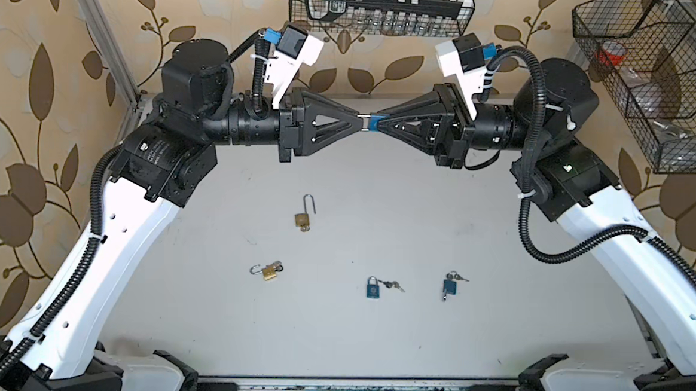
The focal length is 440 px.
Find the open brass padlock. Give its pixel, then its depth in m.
(302, 220), 0.982 m
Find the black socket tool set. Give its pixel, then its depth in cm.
(392, 10), 87.4 cm
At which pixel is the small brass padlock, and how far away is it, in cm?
(269, 272), 90.4 cm
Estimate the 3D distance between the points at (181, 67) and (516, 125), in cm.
38.3
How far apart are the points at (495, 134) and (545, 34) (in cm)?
73.9
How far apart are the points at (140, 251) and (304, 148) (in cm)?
20.3
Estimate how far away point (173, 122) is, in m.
0.47
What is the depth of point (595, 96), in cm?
45.6
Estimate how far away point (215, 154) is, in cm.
47.8
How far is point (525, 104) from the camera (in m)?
0.49
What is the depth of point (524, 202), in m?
0.50
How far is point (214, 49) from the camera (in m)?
0.45
